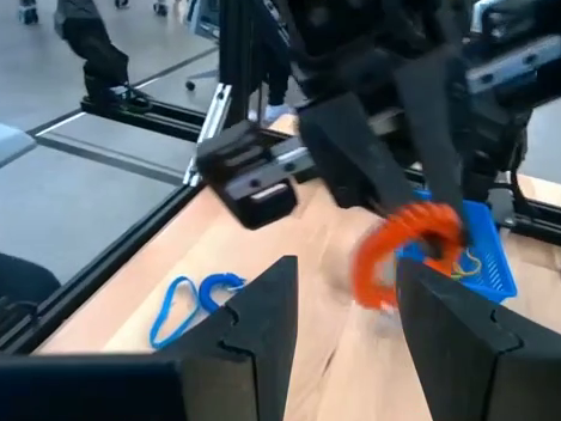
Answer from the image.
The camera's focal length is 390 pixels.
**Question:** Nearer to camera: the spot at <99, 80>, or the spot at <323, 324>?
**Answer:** spot at <323, 324>

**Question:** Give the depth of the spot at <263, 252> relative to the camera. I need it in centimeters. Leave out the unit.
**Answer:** 44.9

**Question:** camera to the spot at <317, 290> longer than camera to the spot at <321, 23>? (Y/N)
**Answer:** Y.

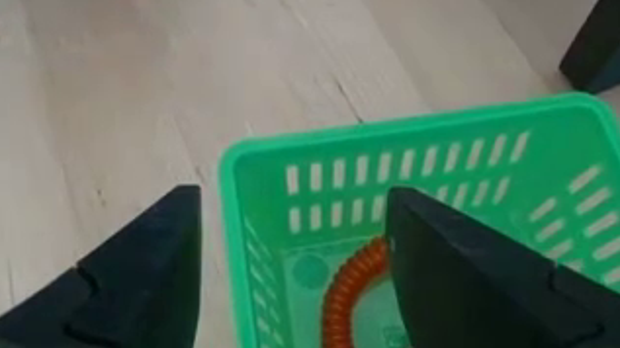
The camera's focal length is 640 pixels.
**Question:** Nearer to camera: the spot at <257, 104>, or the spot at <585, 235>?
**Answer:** spot at <585, 235>

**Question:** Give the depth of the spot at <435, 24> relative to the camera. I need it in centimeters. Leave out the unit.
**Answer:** 27.0

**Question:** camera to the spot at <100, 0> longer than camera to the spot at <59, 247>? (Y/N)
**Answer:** Y.

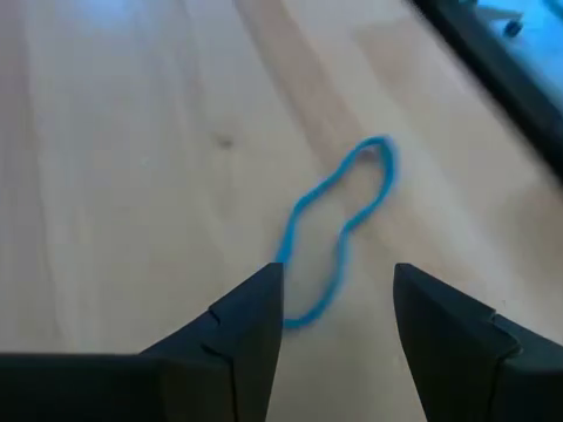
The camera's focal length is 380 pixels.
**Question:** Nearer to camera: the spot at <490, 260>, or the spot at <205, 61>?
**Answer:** spot at <490, 260>

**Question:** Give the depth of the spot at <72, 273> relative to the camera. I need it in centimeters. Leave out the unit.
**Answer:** 12.1

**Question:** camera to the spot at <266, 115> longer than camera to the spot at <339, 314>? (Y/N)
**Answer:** Y.

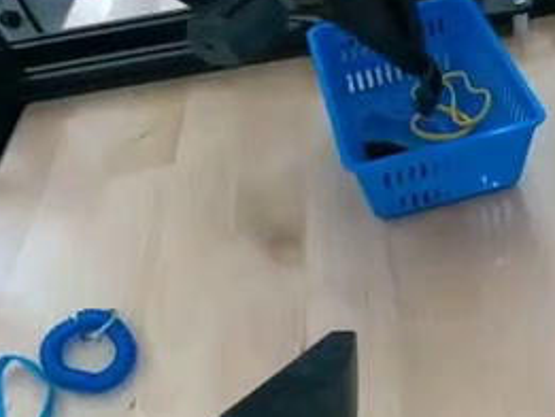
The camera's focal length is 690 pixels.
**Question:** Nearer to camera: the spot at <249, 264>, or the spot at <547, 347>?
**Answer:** spot at <547, 347>

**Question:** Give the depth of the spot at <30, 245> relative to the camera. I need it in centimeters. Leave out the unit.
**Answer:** 48.3

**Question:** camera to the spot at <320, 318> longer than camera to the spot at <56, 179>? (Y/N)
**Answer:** N.

